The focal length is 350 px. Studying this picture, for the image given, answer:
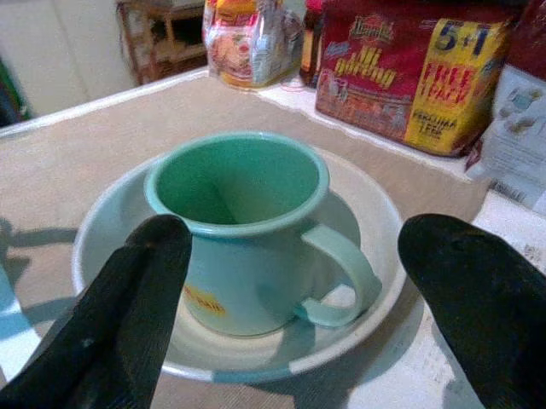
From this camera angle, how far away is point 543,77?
23.3cm

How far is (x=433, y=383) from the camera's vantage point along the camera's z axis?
0.17 metres

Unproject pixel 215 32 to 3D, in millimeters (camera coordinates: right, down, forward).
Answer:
(-75, -219, 444)

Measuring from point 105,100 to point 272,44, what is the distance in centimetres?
22.2

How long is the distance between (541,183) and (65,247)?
35.0 centimetres

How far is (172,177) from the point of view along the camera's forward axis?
17.0cm

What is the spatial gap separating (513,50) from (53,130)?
1.426 ft

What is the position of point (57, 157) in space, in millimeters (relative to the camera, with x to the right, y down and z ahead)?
(-210, -43, 332)

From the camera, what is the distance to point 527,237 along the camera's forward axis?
0.24m

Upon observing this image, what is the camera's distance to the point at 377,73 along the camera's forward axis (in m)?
0.33

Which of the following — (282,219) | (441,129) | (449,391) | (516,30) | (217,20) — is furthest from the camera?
(217,20)

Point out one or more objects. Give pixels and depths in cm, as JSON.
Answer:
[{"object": "white bowl", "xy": [95, 239], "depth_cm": 17.1}, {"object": "green mug", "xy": [243, 230], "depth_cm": 12.8}]

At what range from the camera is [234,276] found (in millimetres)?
143

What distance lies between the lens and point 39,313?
0.666ft

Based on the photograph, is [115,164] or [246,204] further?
[115,164]

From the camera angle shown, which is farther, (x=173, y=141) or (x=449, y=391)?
(x=173, y=141)

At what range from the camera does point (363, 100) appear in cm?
35.3

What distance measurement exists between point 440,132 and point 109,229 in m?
0.28
